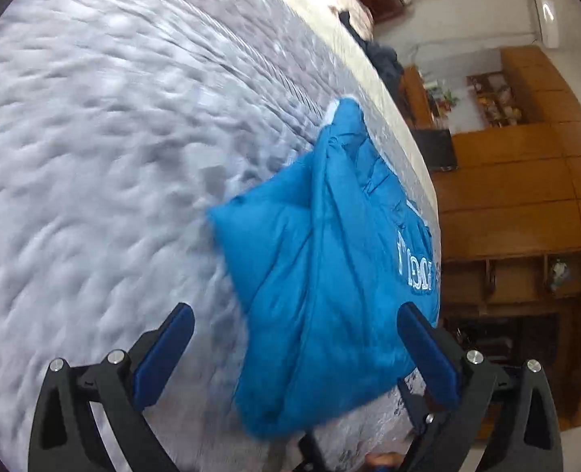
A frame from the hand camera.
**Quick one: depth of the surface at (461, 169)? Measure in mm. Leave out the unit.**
1616

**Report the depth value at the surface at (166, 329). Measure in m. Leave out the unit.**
0.084

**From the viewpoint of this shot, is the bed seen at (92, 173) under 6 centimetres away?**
no

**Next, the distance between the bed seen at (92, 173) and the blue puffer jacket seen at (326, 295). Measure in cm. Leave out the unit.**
14.2

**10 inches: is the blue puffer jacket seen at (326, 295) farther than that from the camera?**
no

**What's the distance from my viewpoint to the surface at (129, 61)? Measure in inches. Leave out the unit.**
3.7

